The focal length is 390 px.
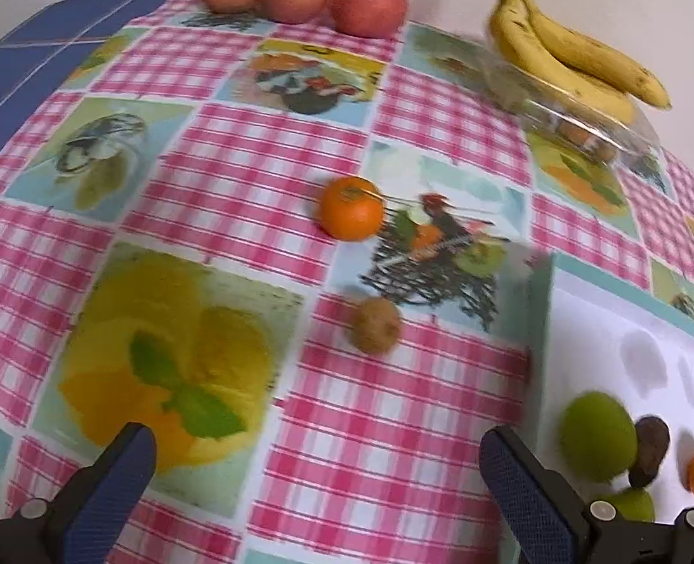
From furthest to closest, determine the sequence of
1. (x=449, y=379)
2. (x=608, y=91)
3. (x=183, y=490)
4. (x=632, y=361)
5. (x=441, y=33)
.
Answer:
(x=441, y=33)
(x=608, y=91)
(x=632, y=361)
(x=449, y=379)
(x=183, y=490)

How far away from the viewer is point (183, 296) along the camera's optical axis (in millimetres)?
186

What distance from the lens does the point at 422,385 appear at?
0.186 metres

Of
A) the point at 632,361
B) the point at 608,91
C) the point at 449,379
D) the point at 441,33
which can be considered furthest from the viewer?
the point at 441,33

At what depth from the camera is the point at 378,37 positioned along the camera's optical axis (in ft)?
1.137

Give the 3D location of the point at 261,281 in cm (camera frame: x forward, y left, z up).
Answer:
(19.8, 4.4, 0.0)

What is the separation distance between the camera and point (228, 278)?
0.640 feet

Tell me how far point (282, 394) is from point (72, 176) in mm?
205

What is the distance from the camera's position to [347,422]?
0.171 metres

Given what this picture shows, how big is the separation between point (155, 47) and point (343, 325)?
0.321m

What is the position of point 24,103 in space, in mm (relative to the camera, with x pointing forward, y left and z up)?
(246, 299, 180)

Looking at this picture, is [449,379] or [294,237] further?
[294,237]

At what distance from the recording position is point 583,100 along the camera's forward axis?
0.260m

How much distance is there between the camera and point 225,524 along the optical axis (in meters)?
0.138

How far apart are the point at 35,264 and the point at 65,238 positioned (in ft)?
0.083

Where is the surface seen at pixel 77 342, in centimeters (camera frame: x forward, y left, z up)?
(16.4, 13.8, -2.9)

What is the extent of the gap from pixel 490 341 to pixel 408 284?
0.183ft

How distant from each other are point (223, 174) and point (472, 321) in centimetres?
17.2

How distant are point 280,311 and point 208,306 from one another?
36 mm

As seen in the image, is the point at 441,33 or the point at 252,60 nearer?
the point at 252,60

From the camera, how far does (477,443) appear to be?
176mm

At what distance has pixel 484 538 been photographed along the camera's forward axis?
0.498 ft

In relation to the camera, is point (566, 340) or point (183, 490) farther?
point (566, 340)
